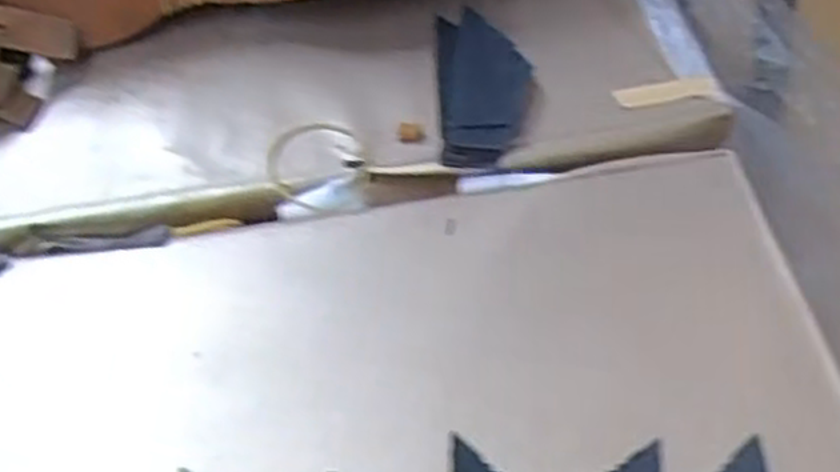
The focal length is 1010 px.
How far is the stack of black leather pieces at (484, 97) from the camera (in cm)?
38.9
